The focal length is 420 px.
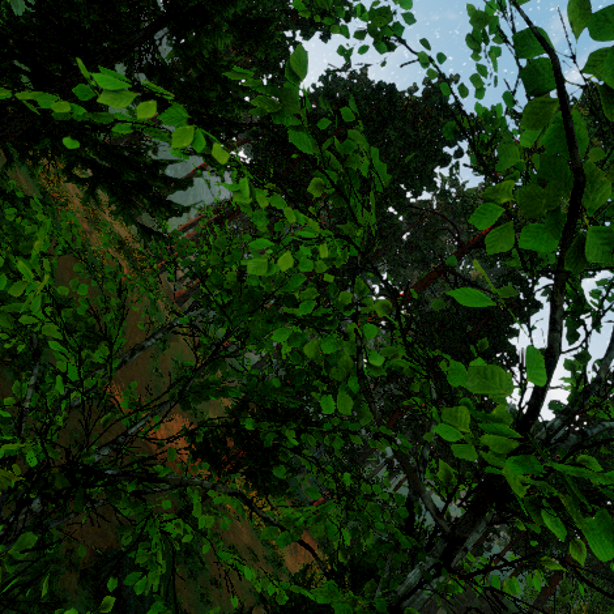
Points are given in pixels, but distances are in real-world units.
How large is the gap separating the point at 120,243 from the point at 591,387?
26.4m

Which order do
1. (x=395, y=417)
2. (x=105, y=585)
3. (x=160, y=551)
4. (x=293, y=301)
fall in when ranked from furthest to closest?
(x=395, y=417), (x=105, y=585), (x=293, y=301), (x=160, y=551)

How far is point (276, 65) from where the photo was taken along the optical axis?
1339 inches

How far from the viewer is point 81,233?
21.2m

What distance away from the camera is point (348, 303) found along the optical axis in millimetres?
4968

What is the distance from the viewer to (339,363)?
5.35 meters

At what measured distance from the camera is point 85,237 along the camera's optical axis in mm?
21510

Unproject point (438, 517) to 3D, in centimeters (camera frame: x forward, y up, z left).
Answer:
(523, -250, -161)

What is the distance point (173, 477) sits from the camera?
14.7 ft

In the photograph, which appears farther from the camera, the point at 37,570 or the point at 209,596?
the point at 209,596

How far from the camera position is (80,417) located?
16.5 meters

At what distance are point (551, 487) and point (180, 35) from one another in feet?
34.3

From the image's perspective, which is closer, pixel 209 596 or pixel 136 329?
pixel 209 596

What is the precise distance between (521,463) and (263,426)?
2344 mm

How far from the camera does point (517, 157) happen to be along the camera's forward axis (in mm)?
3796

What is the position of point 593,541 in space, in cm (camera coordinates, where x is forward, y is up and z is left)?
(352, -192, -239)

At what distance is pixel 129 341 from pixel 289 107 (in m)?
21.9

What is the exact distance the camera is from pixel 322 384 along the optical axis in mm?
5630

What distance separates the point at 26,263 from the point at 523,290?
4377 centimetres

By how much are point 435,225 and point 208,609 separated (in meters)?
53.2

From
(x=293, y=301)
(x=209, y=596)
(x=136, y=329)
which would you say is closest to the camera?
(x=293, y=301)

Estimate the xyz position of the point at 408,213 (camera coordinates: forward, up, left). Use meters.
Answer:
(41.01, 9.69, -10.39)

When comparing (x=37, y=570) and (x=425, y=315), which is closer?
(x=37, y=570)
